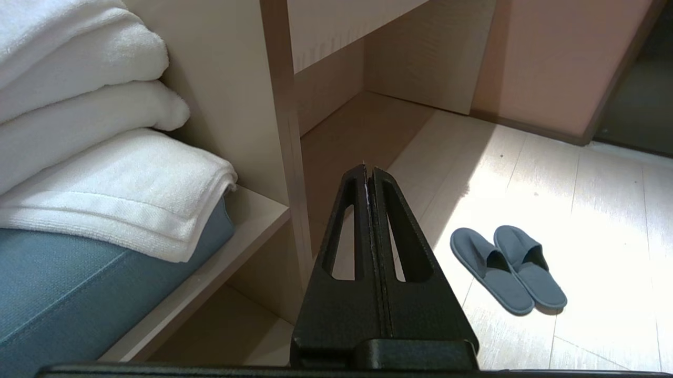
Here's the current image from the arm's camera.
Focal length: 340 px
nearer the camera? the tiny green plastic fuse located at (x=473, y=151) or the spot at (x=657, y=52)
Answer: The camera can't see the tiny green plastic fuse from here.
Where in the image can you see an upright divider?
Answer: (x=286, y=158)
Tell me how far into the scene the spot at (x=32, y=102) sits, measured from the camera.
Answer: ~30.7 cm
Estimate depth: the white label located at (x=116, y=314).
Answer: I can't find the white label in this picture.
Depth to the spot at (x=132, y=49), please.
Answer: ~37.0 cm
